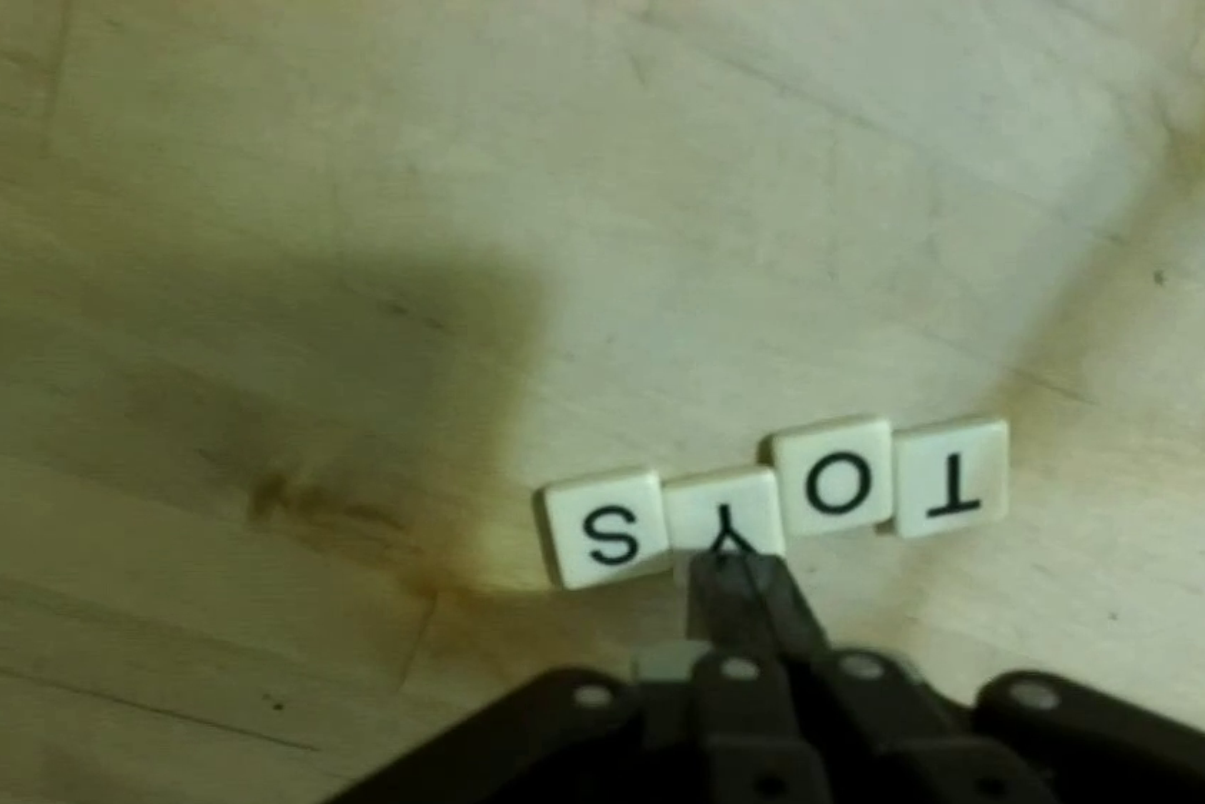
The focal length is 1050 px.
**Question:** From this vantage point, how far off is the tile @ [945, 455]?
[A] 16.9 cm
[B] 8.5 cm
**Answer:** A

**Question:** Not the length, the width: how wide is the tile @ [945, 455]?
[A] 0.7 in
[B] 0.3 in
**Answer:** A

